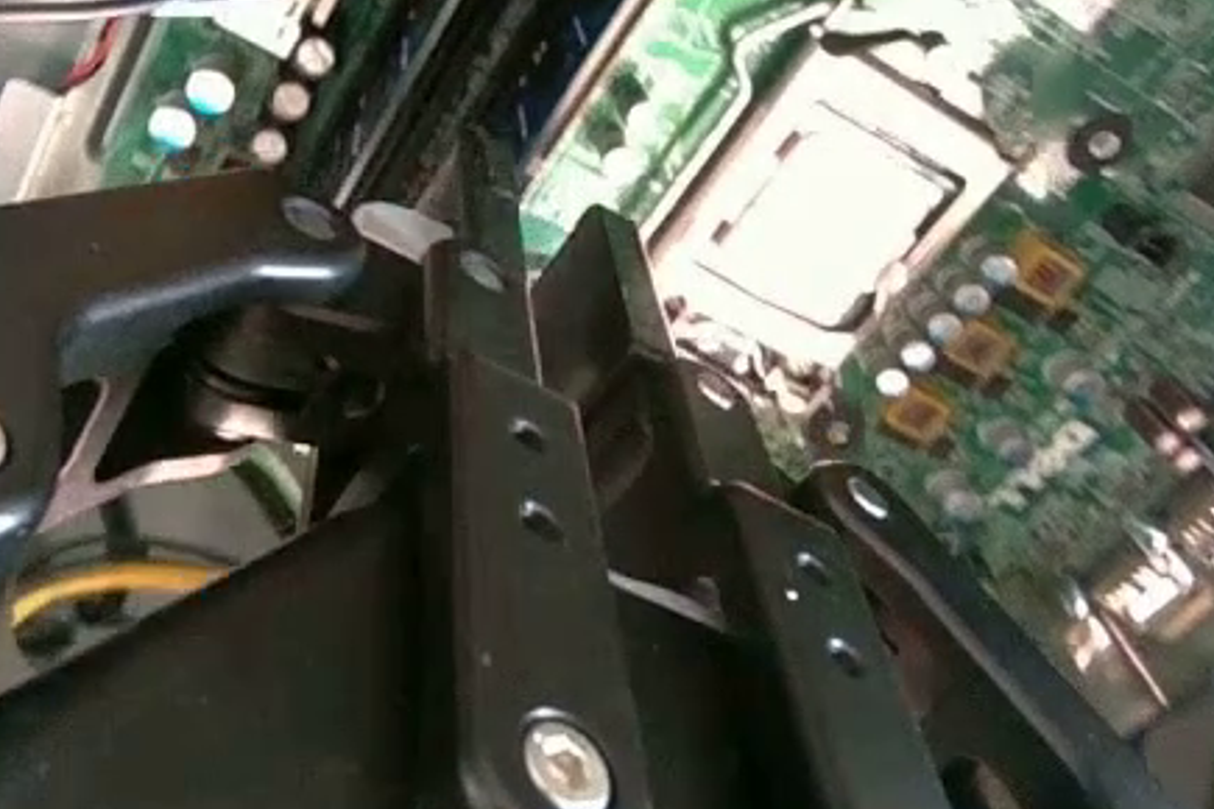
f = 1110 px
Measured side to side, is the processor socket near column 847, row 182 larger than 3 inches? no
